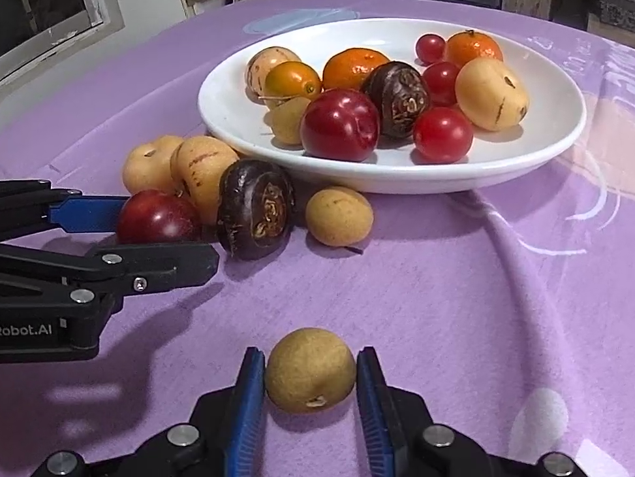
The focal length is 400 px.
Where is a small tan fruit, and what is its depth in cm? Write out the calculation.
Position in the image: (309, 374)
Edges: (309, 328), (309, 412)
Apparent size = 412 - 328 = 84 px
Actual size ≈ 2.6 cm
Distance from the camera = focal length × actual size / apparent size = 400 × 2.6 / 84 = 12.4 cm
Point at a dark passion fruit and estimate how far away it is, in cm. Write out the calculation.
Position in the image: (258, 197)
Edges: (252, 259), (261, 160)
Apparent size = √((261 - 252)² + (259 - 160)²) = 99 px
Actual size ≈ 4.2 cm
Distance from the camera = focal length × actual size / apparent size = 400 × 4.2 / 99 = 17.0 cm
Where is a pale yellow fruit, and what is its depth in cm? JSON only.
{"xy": [145, 171], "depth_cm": 20.8}
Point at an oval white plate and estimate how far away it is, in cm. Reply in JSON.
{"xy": [555, 118], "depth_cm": 20.5}
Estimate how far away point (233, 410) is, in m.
0.092
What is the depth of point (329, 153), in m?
0.190
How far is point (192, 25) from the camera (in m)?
0.581
